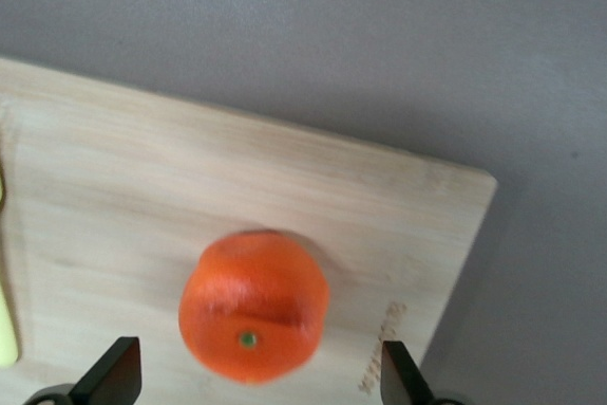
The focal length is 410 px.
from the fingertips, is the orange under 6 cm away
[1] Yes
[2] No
[1]
